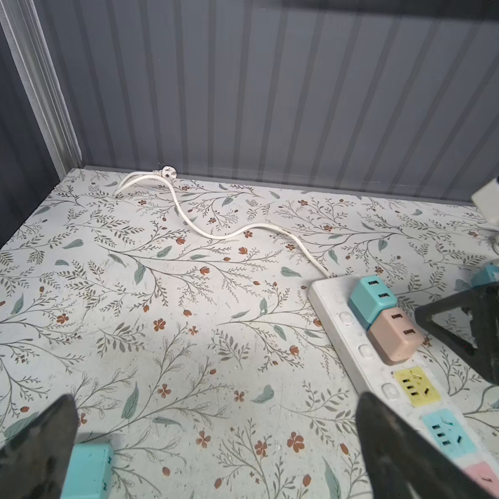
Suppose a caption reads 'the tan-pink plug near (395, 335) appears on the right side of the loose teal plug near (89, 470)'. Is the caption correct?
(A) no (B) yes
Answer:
B
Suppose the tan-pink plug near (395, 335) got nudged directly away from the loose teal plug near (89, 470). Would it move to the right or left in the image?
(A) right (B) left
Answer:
A
